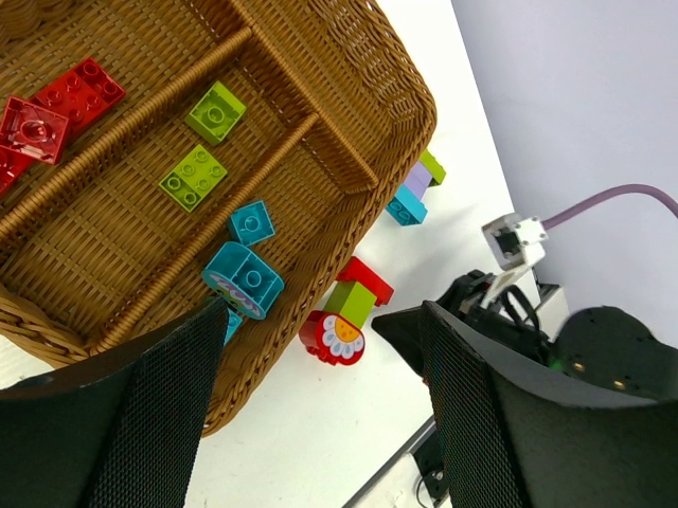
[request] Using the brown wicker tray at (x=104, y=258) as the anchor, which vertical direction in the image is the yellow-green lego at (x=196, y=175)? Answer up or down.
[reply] up
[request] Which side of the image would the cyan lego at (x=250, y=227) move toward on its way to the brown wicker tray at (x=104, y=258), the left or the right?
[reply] left
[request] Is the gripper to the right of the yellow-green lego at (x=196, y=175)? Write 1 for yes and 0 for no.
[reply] 1
